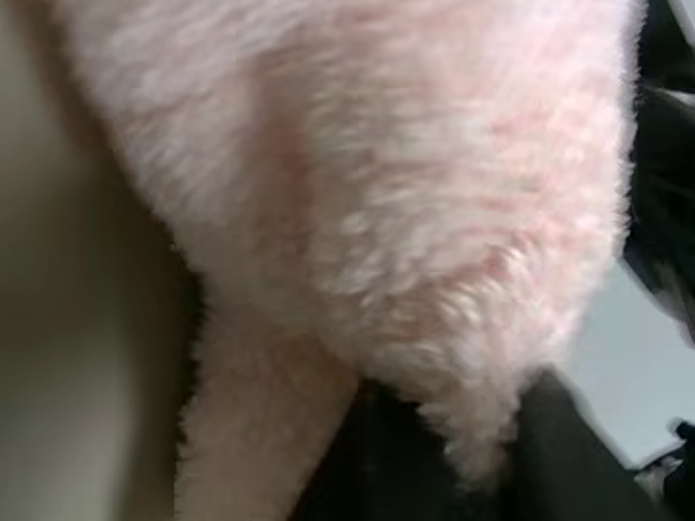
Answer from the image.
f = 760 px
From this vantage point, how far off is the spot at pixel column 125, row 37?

67 millimetres

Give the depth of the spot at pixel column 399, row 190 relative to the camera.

64 millimetres

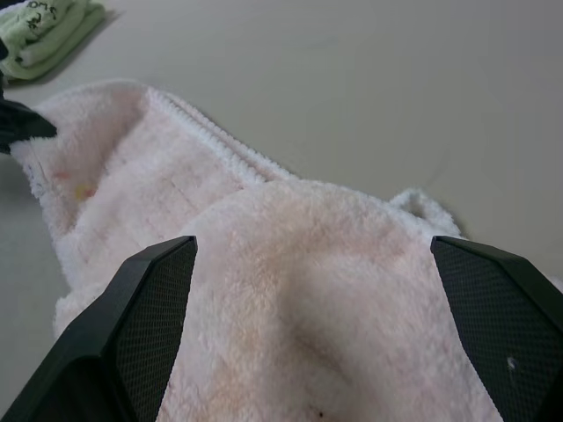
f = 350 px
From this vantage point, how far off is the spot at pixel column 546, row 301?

63 millimetres

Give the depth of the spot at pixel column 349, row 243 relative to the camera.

127 millimetres

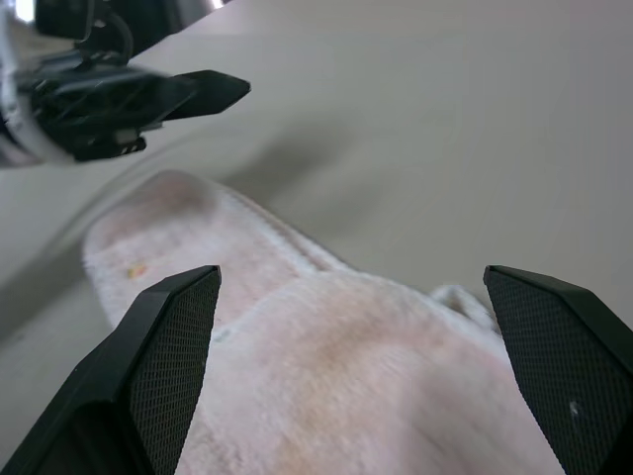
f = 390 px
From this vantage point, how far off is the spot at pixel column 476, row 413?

138 millimetres

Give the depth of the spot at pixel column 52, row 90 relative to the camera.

211 millimetres

